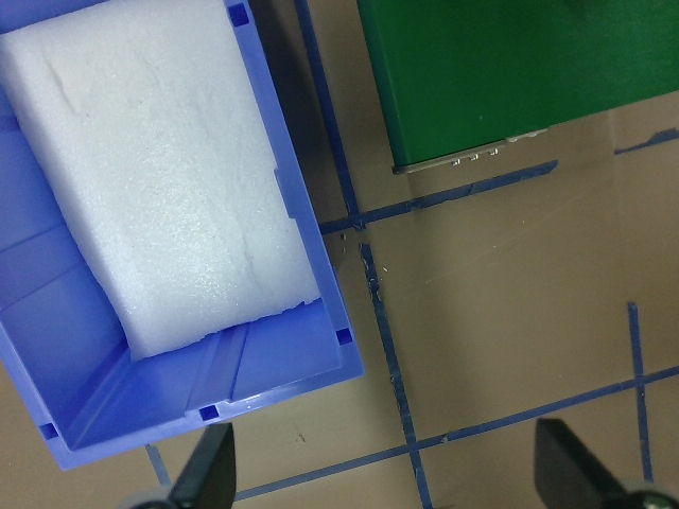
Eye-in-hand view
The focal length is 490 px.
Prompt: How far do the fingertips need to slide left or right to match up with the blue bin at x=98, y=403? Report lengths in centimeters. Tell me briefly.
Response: That's 18.4 centimeters left.

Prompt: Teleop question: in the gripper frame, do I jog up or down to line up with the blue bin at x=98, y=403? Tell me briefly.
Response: You'd move down.

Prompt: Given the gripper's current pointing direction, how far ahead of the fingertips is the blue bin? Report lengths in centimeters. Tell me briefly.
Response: Still 17.8 centimeters.

